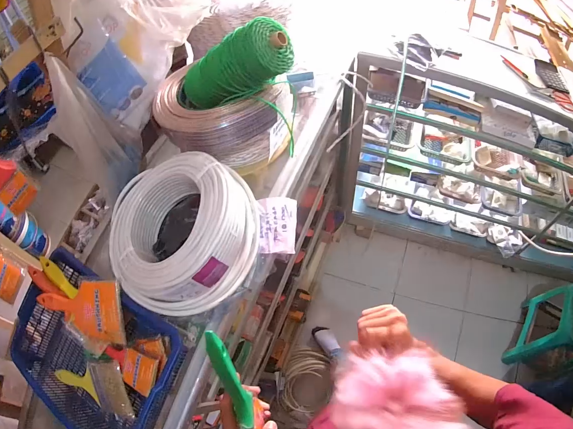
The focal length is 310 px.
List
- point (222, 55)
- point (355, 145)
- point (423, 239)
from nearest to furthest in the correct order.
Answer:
1. point (222, 55)
2. point (355, 145)
3. point (423, 239)

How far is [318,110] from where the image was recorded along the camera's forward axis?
0.708 m

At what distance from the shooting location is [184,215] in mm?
465

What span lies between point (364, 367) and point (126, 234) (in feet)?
1.296

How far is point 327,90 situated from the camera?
0.739 m

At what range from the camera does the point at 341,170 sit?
1.213 metres

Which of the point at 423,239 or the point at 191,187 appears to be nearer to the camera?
the point at 191,187

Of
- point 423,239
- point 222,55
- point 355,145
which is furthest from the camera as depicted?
point 423,239

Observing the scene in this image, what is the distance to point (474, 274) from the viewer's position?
52.32 inches

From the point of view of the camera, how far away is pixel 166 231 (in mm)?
468

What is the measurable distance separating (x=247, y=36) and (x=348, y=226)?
1.304 meters

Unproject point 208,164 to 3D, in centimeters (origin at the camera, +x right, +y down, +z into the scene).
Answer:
(-11.4, -7.1, 43.3)

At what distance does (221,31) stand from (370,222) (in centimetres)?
119.0

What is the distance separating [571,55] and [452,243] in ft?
11.132

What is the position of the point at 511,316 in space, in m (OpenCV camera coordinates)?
(1.145, 0.555, 1.211)

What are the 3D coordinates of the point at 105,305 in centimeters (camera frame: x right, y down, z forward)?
(-28.2, 14.1, 40.1)

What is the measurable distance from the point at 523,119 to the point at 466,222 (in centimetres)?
71.7

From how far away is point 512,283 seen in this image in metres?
1.226

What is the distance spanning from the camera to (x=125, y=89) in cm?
49.6

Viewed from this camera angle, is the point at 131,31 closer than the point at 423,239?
Yes

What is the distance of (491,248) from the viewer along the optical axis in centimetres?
136.6

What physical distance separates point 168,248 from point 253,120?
25.1 centimetres
